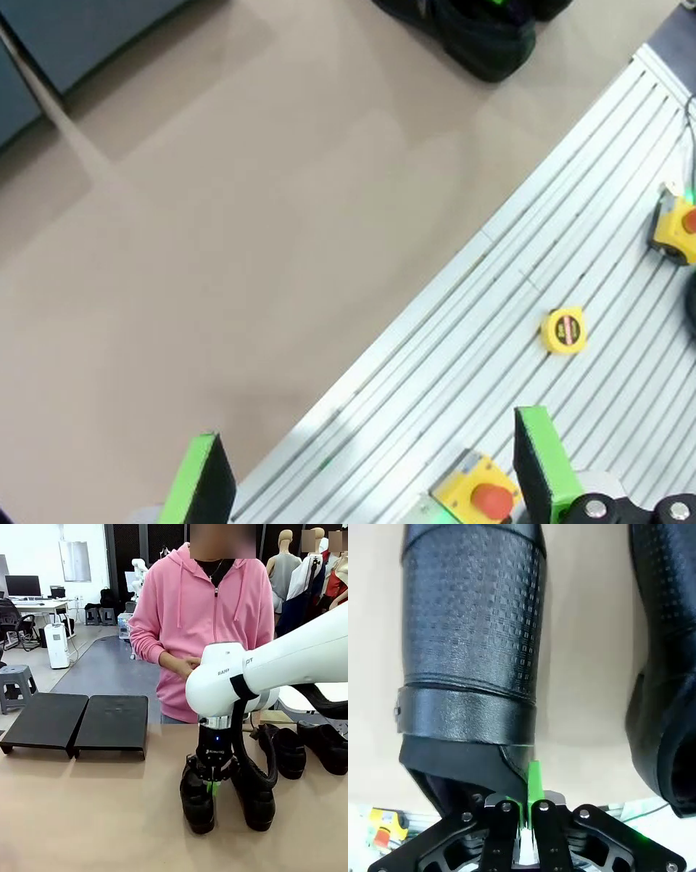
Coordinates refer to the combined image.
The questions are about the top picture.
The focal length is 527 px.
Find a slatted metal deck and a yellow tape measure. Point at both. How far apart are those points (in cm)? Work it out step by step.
Slatted metal deck: pixel (594, 217), depth ≈ 70.8 cm
Yellow tape measure: pixel (565, 328), depth ≈ 64.8 cm
Gap across the image ≈ 17.0 cm
Depth gap = 70.8 - 64.8 = 6.0 cm
Total distance = √(gap across the image² + depth gap²) = √(17.0² + 6.0²) = 18.0 cm
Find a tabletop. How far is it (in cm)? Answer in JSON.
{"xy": [261, 246], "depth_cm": 47.3}
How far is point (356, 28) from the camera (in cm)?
53.1
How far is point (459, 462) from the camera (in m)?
0.616
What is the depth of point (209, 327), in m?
0.452
